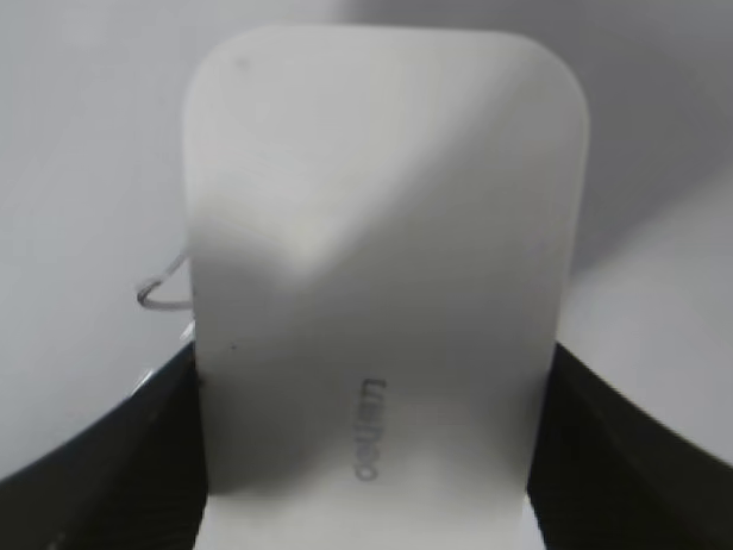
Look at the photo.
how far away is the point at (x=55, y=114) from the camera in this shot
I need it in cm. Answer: 17.6 centimeters
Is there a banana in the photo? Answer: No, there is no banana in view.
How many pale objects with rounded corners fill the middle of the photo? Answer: There is one.
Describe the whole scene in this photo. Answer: A pale, smooth object with rounded corners and small grey lettering fills the middle of the view, with dark gripper parts in the lower corners. A thin, curved, wire-like piece pokes out from behind its left side. The background is a plain, light grey surface with a soft shadow across the upper right.
